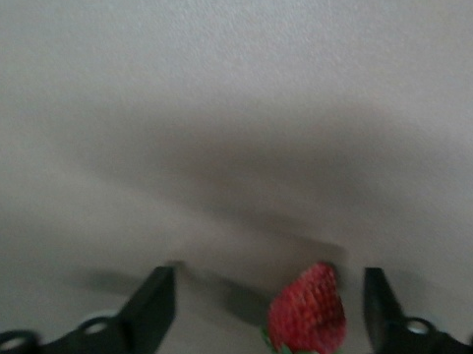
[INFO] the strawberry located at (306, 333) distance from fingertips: 3.5 centimetres
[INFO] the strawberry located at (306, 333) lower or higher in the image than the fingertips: lower
